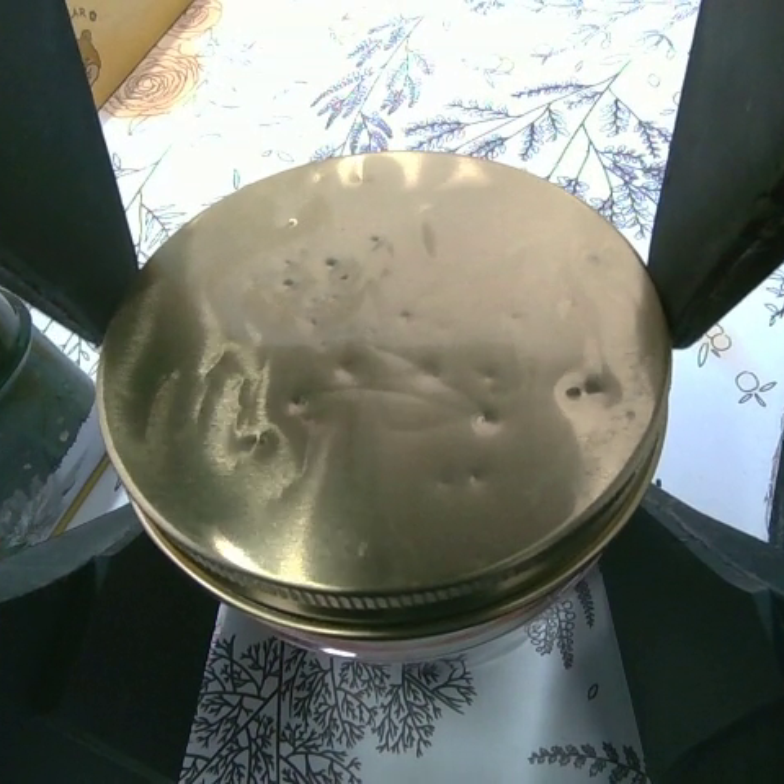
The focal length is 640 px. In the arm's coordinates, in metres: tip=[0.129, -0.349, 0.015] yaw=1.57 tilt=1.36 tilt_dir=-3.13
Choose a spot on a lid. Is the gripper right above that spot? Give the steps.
Lid: at (384, 376)
Where the gripper would land: (413, 475)
Offset right in the image ≈ 0.000 m
Offset up in the image ≈ -0.010 m (measured parallel to the ground, though from here the point appears above the landing spot)
Image right, in the arm's axes = (cos(yaw), sin(yaw)) = (cos(1.57), sin(1.57)) = (0.001, 1.000)
Image up, in the arm's axes = (-sin(yaw), cos(yaw)) = (-1.000, 0.001)
Move = offset right × image right + offset up × image up = 0.000 × (0.001, 1.000) + (-0.010) × (-1.000, 0.001) = (0.010, 0.000) m
New position = tip + move = (0.129, -0.349) + (0.010, 0.000) = (0.139, -0.349) m
Distance to move = √(0.010² + 0.000²) = 0.010 m
Lined up (within 0.02 m)? 0.010 < 0.02, so yes
